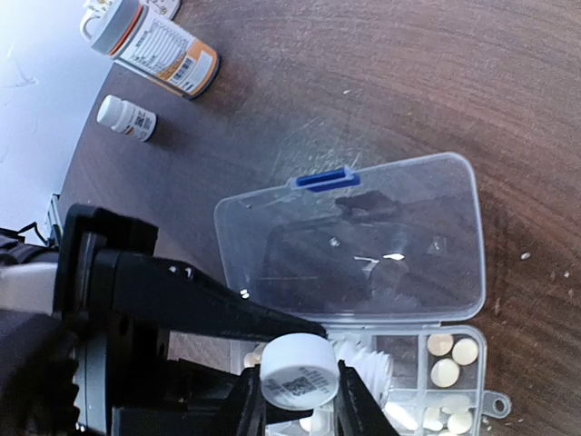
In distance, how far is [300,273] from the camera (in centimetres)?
16.5

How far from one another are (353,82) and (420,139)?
0.057m

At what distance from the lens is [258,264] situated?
18.2 cm

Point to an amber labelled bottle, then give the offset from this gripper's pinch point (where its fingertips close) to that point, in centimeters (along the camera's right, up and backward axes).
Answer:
(168, 56), offset (-10.1, 18.0, -11.5)

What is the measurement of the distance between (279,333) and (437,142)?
0.112 metres

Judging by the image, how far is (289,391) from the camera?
81 millimetres

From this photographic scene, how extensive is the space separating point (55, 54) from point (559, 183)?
71.6 cm

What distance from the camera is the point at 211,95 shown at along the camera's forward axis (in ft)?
0.804

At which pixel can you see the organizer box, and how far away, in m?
(363, 227), 0.150 m

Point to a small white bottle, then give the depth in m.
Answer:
[295, 363], 0.078 m

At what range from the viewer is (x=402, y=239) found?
5.44 inches

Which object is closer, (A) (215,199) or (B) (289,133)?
(B) (289,133)

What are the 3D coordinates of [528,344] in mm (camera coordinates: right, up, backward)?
(99, -55, -96)

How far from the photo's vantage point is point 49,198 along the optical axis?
1.734ft

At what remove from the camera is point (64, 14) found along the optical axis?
0.384 metres

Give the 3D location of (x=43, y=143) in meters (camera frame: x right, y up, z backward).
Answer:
(-0.507, 0.146, -0.465)

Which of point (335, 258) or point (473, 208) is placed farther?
point (335, 258)

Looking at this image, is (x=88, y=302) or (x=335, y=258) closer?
(x=88, y=302)

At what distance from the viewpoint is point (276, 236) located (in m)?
0.179

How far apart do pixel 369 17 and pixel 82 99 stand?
57.5cm
